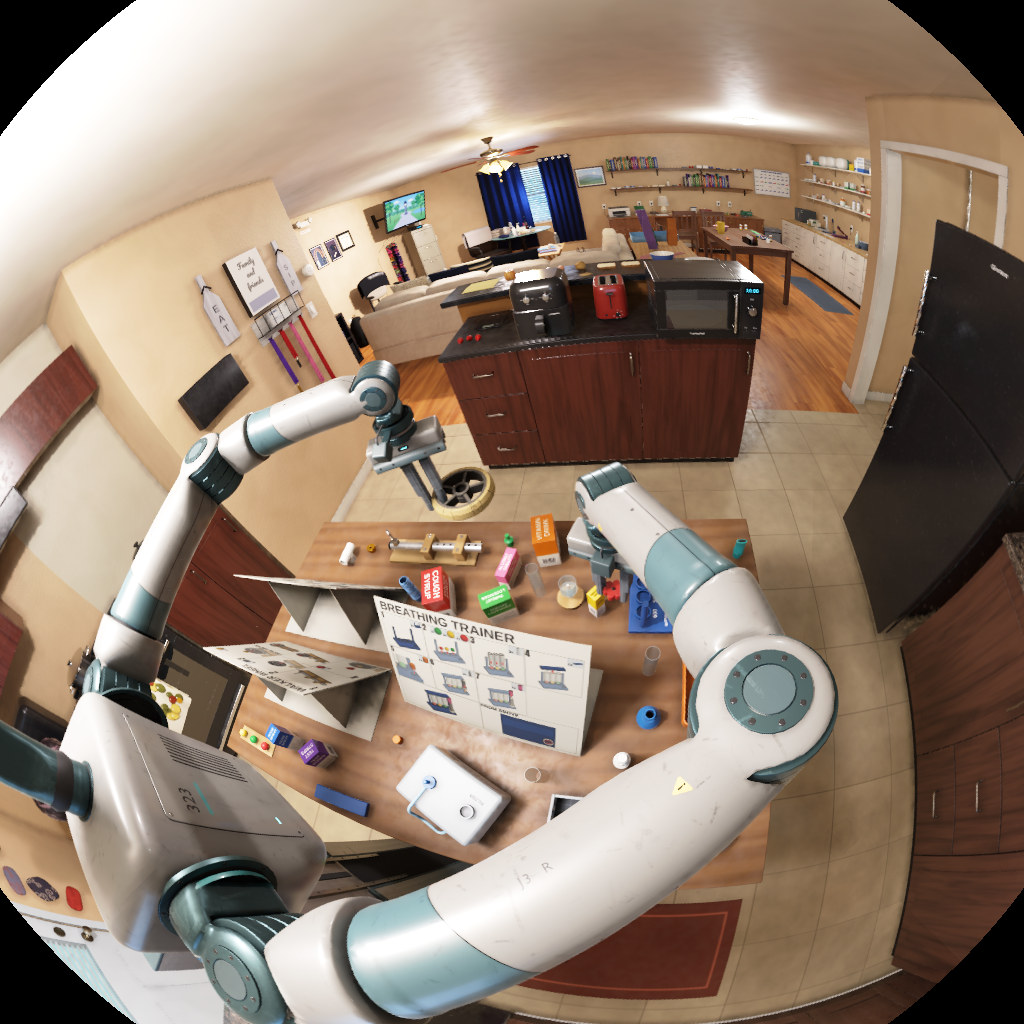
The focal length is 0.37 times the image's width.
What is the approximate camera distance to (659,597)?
32.0 cm

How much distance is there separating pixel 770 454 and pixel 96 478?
4149 mm

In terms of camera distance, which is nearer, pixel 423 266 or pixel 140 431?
pixel 140 431

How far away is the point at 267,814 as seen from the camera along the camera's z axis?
0.290 meters

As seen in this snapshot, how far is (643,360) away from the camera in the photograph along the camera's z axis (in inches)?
66.86

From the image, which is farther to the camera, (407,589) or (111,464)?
(111,464)

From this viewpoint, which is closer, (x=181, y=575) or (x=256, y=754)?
(x=181, y=575)

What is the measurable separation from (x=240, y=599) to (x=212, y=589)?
0.208 metres

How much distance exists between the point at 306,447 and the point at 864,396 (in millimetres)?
4288

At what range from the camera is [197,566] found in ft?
5.021

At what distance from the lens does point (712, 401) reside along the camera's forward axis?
5.797 feet

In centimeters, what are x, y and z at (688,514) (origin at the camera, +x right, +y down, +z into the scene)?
(97.5, 1.4, 196.4)

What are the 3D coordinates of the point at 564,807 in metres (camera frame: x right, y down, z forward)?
(0.101, 0.566, 0.577)

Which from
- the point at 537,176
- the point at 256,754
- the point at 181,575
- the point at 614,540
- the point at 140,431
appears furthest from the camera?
the point at 537,176

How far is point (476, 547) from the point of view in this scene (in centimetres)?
100.5

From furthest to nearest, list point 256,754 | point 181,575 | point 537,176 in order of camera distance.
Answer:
point 537,176 → point 256,754 → point 181,575

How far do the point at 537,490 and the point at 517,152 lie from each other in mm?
4527

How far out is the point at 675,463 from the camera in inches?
87.75

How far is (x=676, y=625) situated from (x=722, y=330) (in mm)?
1610

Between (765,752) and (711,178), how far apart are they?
830.5 cm

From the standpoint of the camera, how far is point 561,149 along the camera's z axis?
188.97 inches

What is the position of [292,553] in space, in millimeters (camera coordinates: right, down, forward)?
(-1421, 269, 2192)

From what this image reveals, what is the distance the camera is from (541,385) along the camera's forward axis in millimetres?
1933
